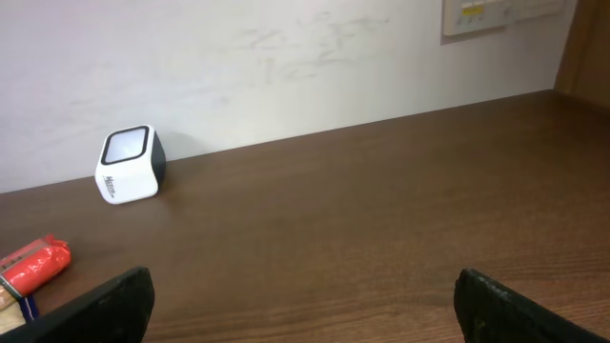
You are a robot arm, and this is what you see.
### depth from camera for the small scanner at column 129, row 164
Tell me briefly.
Maybe 48.6 centimeters.

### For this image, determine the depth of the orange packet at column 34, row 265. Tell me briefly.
Around 35.8 centimeters.

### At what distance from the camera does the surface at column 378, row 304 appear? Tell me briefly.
27.1 centimeters, roughly.

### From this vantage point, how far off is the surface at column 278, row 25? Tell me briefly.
I'd estimate 52.0 centimeters.

